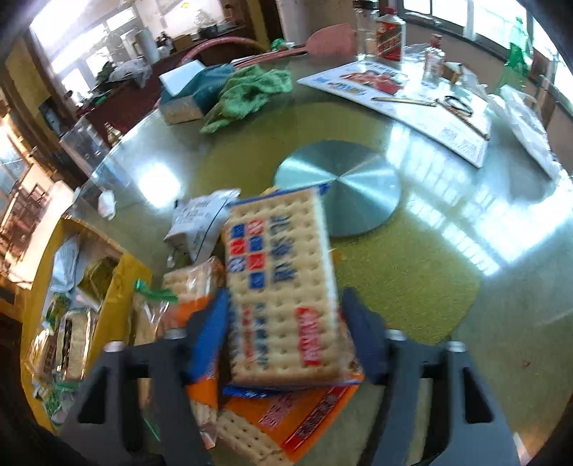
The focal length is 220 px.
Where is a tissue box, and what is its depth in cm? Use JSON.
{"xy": [182, 96], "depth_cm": 26.3}
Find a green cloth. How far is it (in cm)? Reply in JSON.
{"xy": [247, 93], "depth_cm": 26.3}
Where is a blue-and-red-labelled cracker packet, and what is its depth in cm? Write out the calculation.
Pixel: (282, 272)
Endpoints: (230, 304), (335, 283)
Apparent size = √((335 − 230)² + (304 − 283)²) = 107 px
True size ≈ 5.4 cm
Distance from the camera = focal length × true size / apparent size = 220 × 5.4 / 107 = 11.1 cm
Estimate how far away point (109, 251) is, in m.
0.19
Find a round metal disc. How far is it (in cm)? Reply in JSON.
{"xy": [336, 186], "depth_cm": 19.0}
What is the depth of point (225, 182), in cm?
21.7
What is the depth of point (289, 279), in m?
0.11
